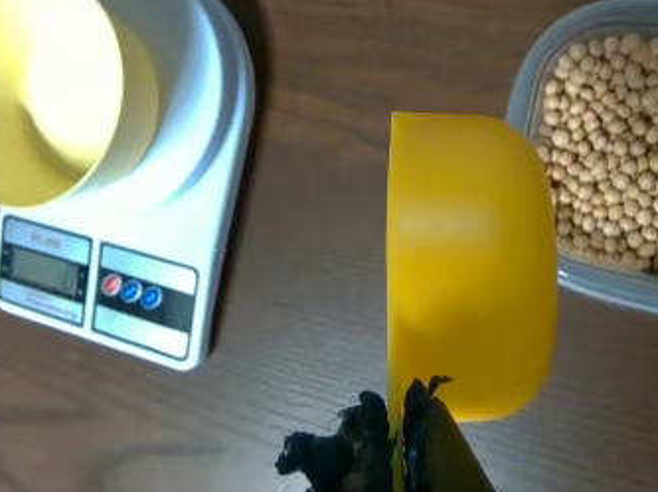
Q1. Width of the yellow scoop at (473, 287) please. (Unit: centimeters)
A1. 3.0 centimeters

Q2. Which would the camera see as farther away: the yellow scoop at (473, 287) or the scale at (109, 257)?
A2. the scale

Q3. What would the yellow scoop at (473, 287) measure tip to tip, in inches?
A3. 2.2 inches

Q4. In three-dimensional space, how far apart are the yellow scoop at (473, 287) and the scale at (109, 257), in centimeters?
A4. 31.4 centimeters

